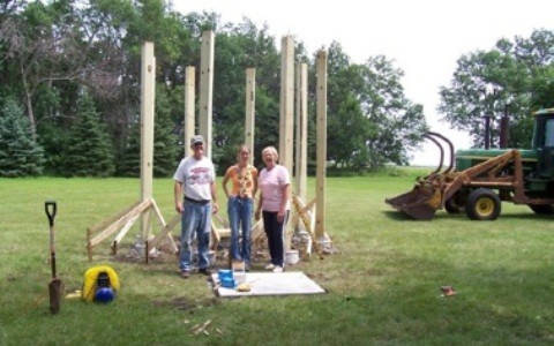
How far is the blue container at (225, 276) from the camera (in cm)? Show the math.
Edge pixels: (218, 276), (233, 276)
Actual size ≈ 16.1 cm
Apparent size = 233 − 218 = 15 px
Focal length ≈ 640 px
Depth = focal length × actual size ÷ apparent size = 640 × 16.1 ÷ 15 = 686.9 cm
